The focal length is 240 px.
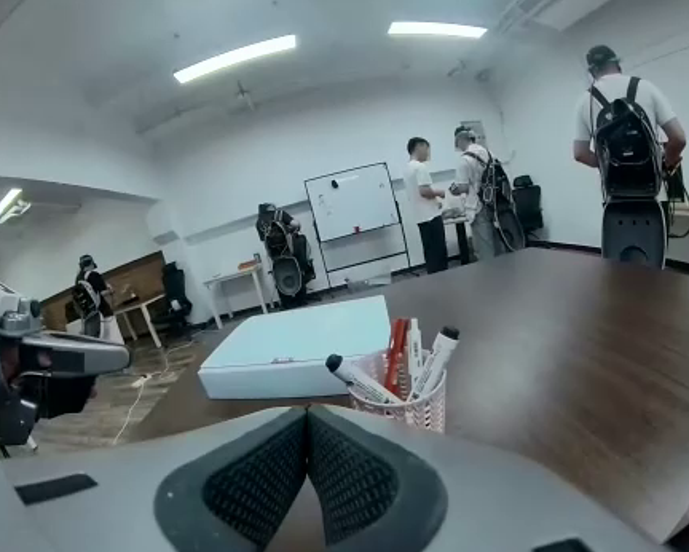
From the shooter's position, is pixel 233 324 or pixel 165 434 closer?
pixel 165 434

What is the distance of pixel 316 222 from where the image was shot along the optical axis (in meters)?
3.400

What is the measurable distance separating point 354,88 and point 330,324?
414.1 cm

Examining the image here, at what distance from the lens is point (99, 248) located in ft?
9.490

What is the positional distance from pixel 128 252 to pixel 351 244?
370.3 centimetres

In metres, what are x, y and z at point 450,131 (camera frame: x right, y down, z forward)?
(1.759, -2.322, 3.523)

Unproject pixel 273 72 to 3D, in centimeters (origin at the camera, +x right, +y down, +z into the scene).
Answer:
(-89.8, -287.2, 272.9)

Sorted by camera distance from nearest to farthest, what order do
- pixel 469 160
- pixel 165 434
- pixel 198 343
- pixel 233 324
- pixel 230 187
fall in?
pixel 165 434
pixel 233 324
pixel 469 160
pixel 198 343
pixel 230 187

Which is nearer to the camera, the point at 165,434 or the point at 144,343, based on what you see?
the point at 165,434

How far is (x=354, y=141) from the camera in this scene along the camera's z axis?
3.400m

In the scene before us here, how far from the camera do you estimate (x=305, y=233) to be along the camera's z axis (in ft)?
11.562

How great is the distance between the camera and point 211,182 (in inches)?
127.62

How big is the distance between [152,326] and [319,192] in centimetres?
329.7

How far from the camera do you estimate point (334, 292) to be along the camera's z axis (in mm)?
3599

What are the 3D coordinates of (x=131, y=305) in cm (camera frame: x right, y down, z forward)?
(-340.2, 45.4, 298.4)

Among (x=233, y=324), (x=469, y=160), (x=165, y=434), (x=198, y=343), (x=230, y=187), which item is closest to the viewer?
(x=165, y=434)

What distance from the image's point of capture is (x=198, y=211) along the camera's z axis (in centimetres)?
328.3

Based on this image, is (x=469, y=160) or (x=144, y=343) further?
(x=144, y=343)

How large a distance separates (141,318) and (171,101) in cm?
360.3

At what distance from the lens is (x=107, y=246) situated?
293.6 cm

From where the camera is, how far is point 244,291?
3.634 metres

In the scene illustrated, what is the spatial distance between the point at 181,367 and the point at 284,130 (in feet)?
11.707

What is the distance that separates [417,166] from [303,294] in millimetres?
2022
